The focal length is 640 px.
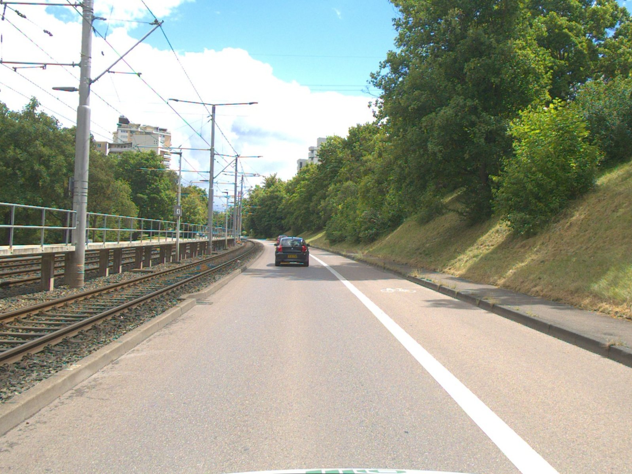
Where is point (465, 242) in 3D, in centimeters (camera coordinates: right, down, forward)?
(659, 24, 2797)

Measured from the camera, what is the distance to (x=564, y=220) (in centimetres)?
1982

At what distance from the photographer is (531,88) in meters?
28.6

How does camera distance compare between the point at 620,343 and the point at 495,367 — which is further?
the point at 620,343

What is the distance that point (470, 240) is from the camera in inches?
1093

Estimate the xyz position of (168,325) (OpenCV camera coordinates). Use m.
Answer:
(-2.48, 1.41, 10.72)

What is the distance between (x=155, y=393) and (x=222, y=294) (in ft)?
34.9

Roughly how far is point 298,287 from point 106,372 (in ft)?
40.3

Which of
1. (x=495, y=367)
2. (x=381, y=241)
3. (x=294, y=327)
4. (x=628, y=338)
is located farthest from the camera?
(x=381, y=241)

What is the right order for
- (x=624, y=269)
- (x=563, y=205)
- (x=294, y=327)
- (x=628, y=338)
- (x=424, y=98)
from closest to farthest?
(x=628, y=338) → (x=294, y=327) → (x=624, y=269) → (x=563, y=205) → (x=424, y=98)

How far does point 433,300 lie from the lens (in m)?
15.7

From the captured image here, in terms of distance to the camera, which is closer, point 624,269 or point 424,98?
point 624,269

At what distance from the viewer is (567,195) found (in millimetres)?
20757

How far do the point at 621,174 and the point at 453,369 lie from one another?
18.2 m

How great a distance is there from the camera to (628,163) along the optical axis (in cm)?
2503

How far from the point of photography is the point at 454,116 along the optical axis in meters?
26.5

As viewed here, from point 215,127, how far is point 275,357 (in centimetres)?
4106

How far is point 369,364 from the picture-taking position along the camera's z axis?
7.76 meters

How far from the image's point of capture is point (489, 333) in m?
10.3

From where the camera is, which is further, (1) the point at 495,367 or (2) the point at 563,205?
(2) the point at 563,205

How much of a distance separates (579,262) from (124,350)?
11.3m

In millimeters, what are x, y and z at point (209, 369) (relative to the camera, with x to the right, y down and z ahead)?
(-1223, 1444, 7332)

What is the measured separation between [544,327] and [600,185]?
12.0 metres
